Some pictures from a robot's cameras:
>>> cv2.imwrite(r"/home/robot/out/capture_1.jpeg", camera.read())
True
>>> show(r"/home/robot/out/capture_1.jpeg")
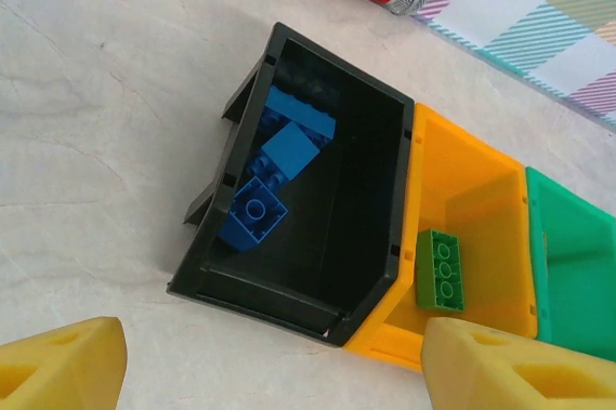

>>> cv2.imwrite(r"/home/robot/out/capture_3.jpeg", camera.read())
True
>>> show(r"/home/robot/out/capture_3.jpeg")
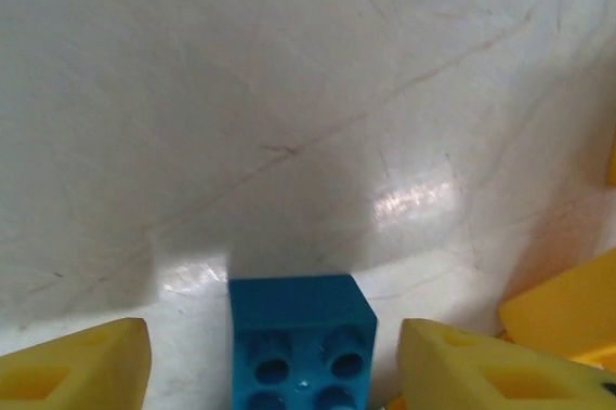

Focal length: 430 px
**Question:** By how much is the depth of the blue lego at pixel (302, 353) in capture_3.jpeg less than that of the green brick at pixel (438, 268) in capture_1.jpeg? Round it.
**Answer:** 0.25 m

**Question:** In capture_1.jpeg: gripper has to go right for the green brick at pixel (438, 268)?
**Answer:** yes

